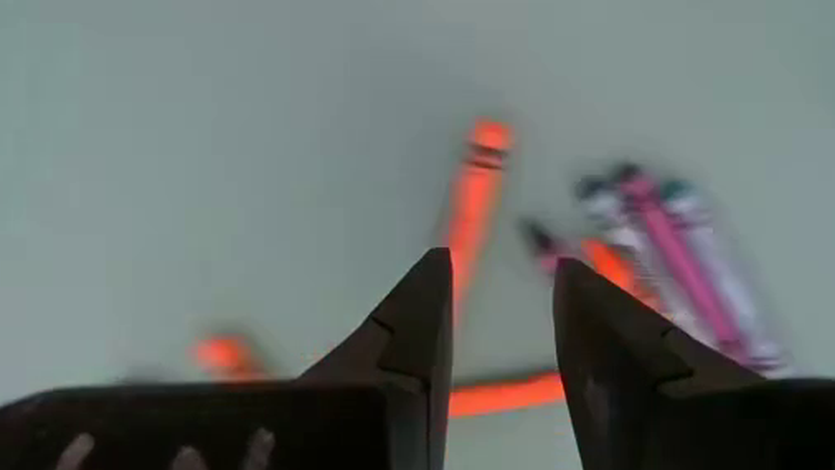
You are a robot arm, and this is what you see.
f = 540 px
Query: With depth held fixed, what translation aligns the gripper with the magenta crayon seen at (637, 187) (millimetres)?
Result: 35mm right, then 9mm up
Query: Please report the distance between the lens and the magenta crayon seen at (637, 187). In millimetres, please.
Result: 136mm
